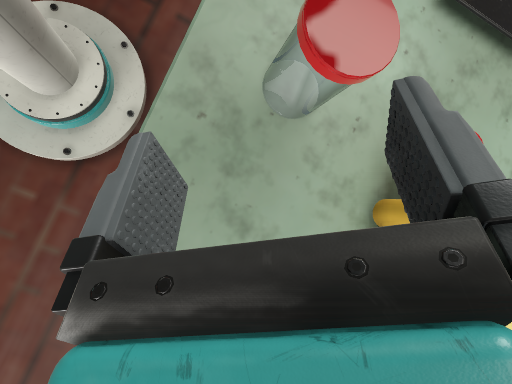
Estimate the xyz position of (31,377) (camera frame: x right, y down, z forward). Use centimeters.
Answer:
(-76.6, 63.3, 101.6)

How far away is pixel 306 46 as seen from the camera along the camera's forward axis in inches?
8.40

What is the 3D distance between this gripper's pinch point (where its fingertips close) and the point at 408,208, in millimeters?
60

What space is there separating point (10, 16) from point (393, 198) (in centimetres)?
78.3

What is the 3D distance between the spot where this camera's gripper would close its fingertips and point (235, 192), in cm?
20.2

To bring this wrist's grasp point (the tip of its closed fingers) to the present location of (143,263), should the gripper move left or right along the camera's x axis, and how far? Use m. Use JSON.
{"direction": "left", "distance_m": 0.035}

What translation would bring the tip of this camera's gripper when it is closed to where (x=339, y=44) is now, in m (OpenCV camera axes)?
(0.053, -0.084, 0.083)

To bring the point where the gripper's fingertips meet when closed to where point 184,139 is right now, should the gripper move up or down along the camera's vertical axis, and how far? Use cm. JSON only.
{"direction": "up", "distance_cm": 3.4}

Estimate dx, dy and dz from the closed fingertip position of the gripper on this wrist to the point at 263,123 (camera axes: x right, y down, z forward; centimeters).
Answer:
(0.2, -5.6, 20.8)

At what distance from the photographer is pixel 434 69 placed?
391 mm

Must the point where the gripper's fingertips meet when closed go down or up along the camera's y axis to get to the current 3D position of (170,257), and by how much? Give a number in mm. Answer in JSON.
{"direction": "down", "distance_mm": 38}

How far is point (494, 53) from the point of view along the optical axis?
415 mm

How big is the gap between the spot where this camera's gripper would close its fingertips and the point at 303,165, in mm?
223

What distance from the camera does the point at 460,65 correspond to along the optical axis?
0.401 m

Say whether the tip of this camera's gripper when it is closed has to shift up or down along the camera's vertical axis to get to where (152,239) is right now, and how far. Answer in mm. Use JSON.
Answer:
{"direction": "down", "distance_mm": 39}

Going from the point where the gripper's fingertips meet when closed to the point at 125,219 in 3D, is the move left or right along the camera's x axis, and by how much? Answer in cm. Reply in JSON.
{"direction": "left", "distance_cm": 5.1}

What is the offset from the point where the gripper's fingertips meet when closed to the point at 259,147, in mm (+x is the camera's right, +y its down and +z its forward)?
(-3, -29, 206)

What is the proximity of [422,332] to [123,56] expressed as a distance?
1.232 m

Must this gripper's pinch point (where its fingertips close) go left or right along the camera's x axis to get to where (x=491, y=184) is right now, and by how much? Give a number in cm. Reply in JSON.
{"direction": "right", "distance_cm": 4.8}

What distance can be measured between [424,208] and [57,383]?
0.103m
